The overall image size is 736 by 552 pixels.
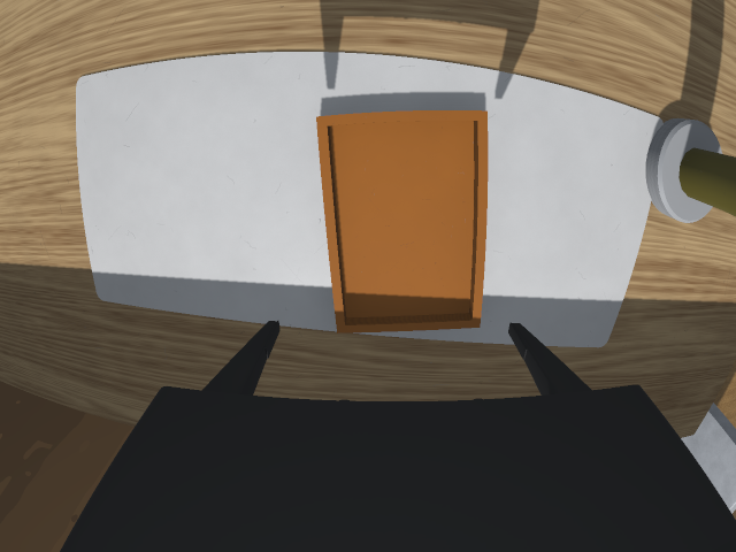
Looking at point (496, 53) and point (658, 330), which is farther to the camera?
point (658, 330)

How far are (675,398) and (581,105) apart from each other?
14.87 inches

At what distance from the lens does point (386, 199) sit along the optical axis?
266 mm

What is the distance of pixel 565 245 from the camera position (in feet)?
0.902

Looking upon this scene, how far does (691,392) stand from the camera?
34.0cm

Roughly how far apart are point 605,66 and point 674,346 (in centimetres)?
30.1

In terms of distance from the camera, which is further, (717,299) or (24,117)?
(717,299)

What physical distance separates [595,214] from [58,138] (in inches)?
19.02

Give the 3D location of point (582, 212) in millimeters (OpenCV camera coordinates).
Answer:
(171, -51, 263)

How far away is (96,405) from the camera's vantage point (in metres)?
0.384

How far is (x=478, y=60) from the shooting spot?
0.746 feet

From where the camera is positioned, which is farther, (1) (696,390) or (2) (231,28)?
(1) (696,390)

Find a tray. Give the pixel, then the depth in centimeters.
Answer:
(405, 217), 27.0 centimeters

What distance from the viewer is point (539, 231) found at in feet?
0.892

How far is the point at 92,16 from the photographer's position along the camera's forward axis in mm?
210

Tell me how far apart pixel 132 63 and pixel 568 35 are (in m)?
0.342

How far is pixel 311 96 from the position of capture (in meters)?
0.241

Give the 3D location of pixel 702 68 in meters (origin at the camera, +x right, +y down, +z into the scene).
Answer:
(0.298, -0.185, 0.203)
